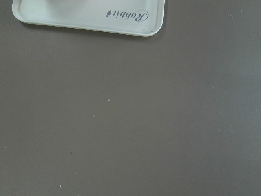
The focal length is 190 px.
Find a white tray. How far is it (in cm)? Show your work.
Position in the image: (89, 16)
Edges: (16, 18), (163, 18)
Apparent size = 163 - 16 = 147 px
Real size ~ 29.9 cm
Distance = focal length * real size / apparent size = 190 * 29.9 / 147 = 38.6 cm
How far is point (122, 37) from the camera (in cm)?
39.1
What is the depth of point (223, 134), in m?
0.368
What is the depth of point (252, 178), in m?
0.358
